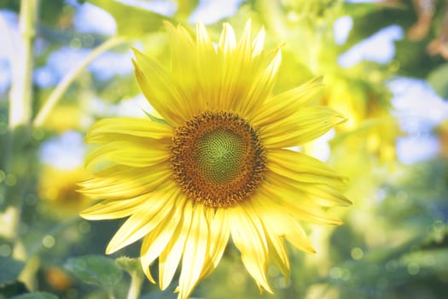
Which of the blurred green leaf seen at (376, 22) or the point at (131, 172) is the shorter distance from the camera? the point at (131, 172)
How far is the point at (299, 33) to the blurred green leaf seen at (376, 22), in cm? ~17.2 cm
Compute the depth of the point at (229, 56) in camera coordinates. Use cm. ~64.7 cm
